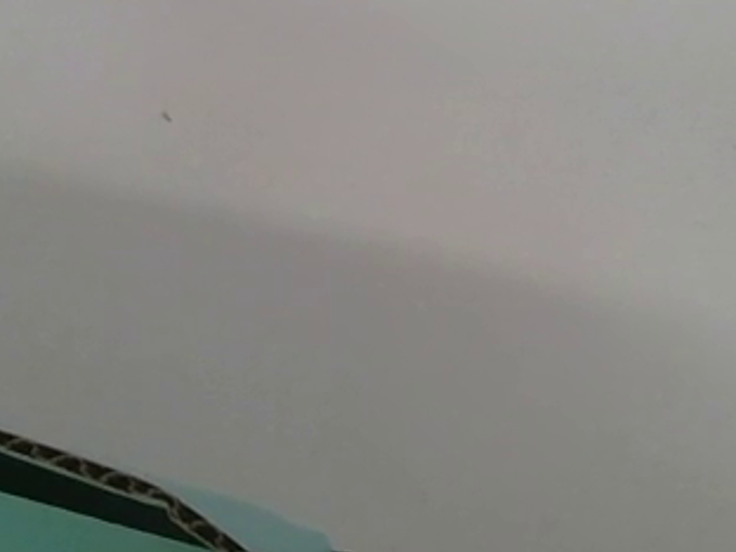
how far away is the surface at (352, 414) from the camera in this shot roughly 22.4 cm
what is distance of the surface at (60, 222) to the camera roughly 25.3 cm
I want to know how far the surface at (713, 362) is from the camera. roughly 22.8 cm
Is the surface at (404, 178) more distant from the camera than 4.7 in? yes
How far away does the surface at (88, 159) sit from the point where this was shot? roughly 26.3 cm
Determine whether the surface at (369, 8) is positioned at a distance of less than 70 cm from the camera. yes
